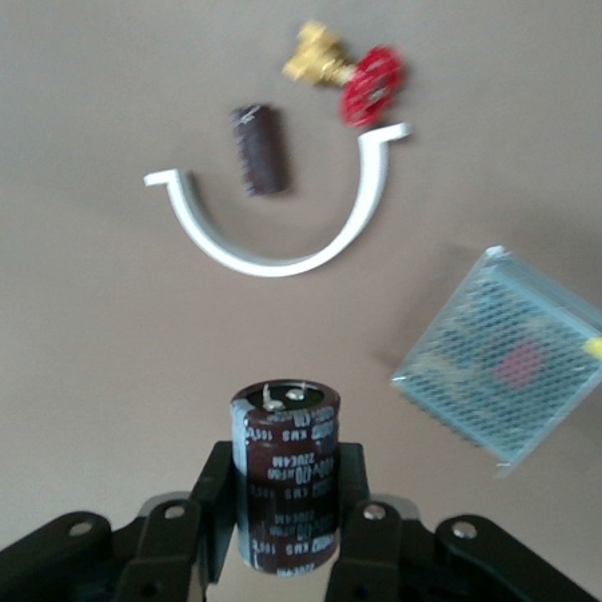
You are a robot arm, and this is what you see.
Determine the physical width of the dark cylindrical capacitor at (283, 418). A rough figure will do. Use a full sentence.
The physical width of the dark cylindrical capacitor at (283, 418) comes out to 0.03 metres.
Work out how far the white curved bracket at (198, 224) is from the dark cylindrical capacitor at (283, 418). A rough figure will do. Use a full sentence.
The straight-line distance between the white curved bracket at (198, 224) and the dark cylindrical capacitor at (283, 418) is 0.30 metres.
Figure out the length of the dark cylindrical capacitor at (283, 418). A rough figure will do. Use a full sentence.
Physically, the dark cylindrical capacitor at (283, 418) is about 0.05 metres in length.
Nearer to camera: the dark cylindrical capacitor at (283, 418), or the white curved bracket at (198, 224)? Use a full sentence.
Looking at the dark cylindrical capacitor at (283, 418) and the white curved bracket at (198, 224), the camera sits closer to the dark cylindrical capacitor.
